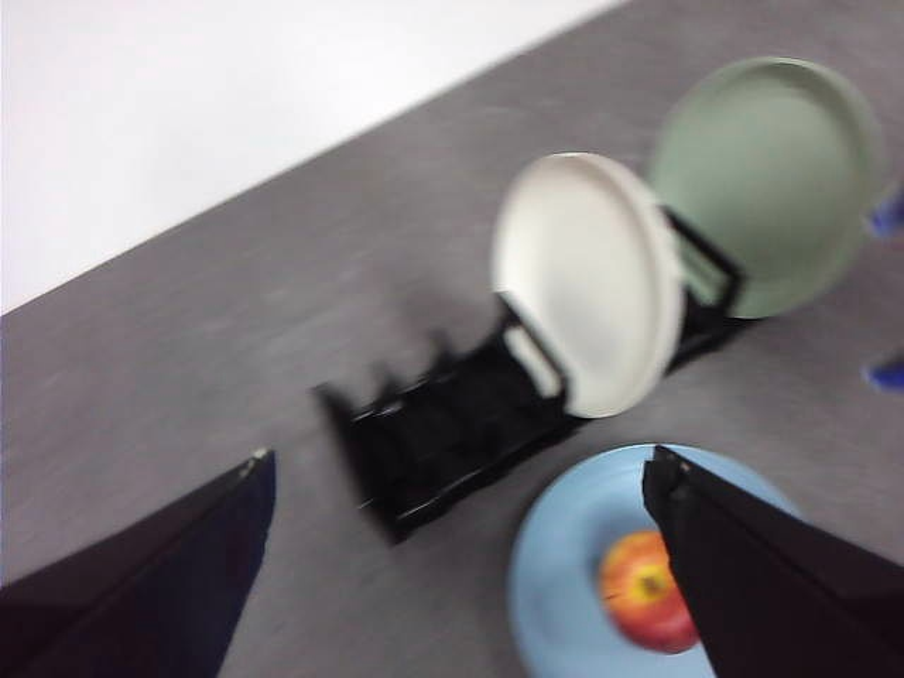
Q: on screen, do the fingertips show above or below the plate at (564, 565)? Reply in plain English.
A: The fingertips appear above the plate at (564, 565) in the image.
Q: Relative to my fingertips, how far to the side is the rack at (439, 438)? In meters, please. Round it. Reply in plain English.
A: With respect to the gripper tips, the lateral displacement of the rack at (439, 438) is 0.02 m left.
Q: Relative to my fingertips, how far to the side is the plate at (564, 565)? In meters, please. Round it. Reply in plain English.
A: With respect to the gripper tips, the lateral displacement of the plate at (564, 565) is 0.07 m right.
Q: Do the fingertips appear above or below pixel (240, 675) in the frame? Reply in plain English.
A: The fingertips appear above pixel (240, 675) in the frame.
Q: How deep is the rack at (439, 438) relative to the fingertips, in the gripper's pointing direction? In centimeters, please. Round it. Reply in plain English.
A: Looking down the gripper's axis, the fingertips are behind the rack at (439, 438) by 36 cm.
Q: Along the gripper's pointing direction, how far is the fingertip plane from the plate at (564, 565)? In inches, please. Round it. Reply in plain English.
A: Moving straight along its axis, the tool tip reaches the level of the plate at (564, 565) after 10 in.
